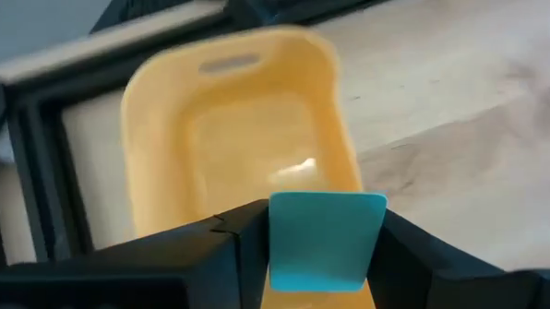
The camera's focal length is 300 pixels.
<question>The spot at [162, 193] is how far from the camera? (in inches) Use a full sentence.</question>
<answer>From the look of it, the spot at [162, 193] is 6.2 in from the camera.</answer>
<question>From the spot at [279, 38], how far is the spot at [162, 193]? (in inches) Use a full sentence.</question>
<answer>The 3D distance between the spot at [279, 38] and the spot at [162, 193] comes to 3.9 in.</answer>
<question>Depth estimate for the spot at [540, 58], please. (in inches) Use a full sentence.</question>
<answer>Along the camera's viewing axis, the spot at [540, 58] is 7.7 in out.</answer>
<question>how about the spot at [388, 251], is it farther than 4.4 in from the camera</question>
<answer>No</answer>
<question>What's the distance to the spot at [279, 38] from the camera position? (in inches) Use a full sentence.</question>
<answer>In camera coordinates, the spot at [279, 38] has a depth of 5.8 in.</answer>
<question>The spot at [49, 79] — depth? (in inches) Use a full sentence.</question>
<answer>The estimated depth of the spot at [49, 79] from the camera is 7.5 in.</answer>
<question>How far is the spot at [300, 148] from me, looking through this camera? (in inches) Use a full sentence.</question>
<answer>The z-distance from the camera to the spot at [300, 148] is 7.5 in.</answer>
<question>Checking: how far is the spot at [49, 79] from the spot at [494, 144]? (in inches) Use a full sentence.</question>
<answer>A string stretched from the spot at [49, 79] to the spot at [494, 144] would measure 11.2 in.</answer>
